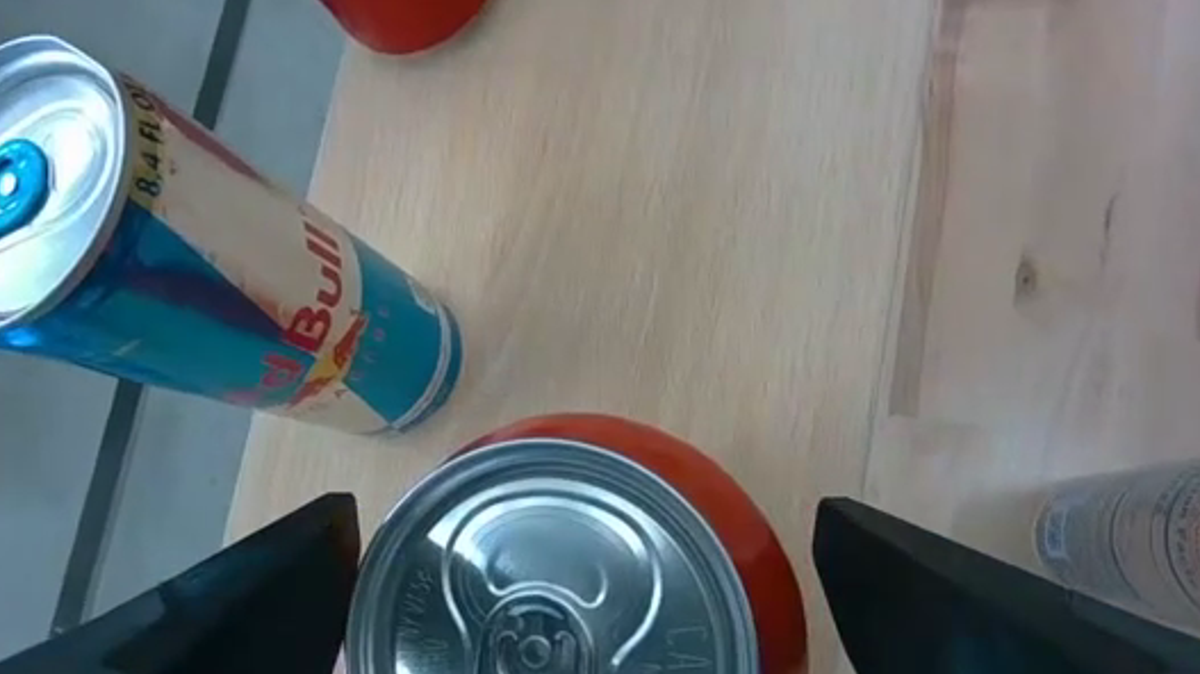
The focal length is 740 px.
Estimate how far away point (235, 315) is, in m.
0.14
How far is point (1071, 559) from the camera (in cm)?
26.5
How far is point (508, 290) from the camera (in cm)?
23.1
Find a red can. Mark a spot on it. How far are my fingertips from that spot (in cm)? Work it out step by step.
Where the fingertips would meet: at (589, 527), depth: about 11.0 cm
Red can: at (572, 620), depth: about 8.8 cm
Forward = object depth - fingertip depth = 8.8 - 11.0 = -2.2 cm
Right of the fingertips: about -0.4 cm
Down from the fingertips: about 0.7 cm
Total distance = sqrt(forward^2 + right^2 + down^2) = sqrt((-2.2)^2 + (-0.4)^2 + 0.7^2) = 2.3 cm
